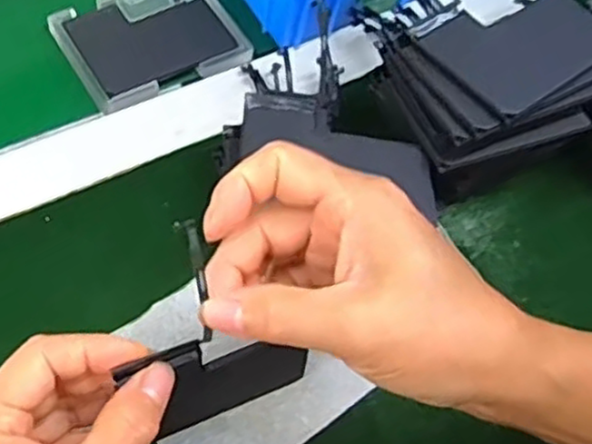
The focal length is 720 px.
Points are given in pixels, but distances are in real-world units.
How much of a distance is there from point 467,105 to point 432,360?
0.161m

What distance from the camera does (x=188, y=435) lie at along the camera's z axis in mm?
325

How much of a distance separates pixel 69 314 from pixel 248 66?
0.188m

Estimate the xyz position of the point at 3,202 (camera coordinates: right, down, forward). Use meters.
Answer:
(-0.157, -0.011, 0.369)

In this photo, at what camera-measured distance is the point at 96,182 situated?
0.390 m

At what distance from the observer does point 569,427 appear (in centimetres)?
27.6

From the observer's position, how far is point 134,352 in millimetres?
265

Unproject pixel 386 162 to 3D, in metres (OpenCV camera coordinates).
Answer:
(0.042, -0.029, 0.371)

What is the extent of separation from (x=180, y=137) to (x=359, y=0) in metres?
0.142

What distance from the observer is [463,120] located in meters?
0.364

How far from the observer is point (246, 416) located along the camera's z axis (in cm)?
33.5

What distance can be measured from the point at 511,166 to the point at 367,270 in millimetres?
214

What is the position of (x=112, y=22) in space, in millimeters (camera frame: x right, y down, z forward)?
(-114, -121, 441)

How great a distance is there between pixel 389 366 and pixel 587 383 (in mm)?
73

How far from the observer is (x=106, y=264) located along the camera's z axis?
357 millimetres

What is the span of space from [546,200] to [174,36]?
0.236 meters

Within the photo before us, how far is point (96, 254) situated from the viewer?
0.360 metres

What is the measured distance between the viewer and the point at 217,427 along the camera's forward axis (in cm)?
33.0
